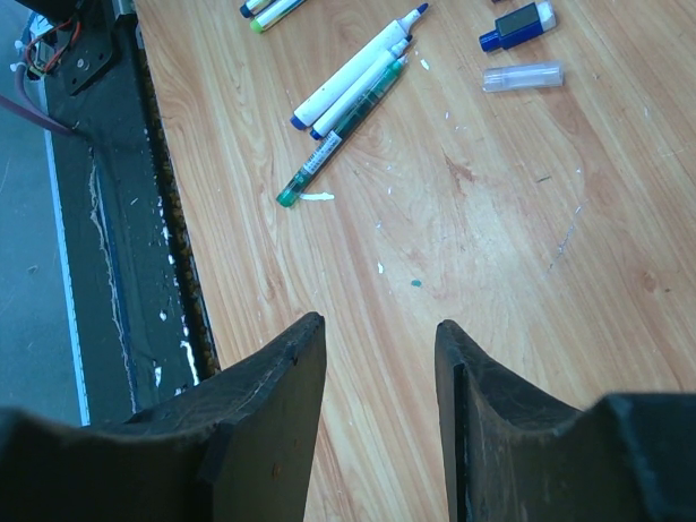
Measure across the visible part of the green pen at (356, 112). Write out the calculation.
Real size ~ 12.1 cm
Edge pixels: (280, 204), (405, 55)
Size in the image = sqrt((405 - 280)**2 + (204 - 55)**2) = 194 px
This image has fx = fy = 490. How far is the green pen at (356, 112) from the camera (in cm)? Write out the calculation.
Depth = focal length * real size / size in the image = 490 * 12.1 / 194 = 30.6 cm
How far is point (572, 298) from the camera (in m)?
0.237
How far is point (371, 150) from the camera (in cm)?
30.1
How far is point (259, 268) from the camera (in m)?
0.328
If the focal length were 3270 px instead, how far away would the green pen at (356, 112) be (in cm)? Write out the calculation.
Depth = focal length * real size / size in the image = 3270 * 12.1 / 194 = 204.0 cm
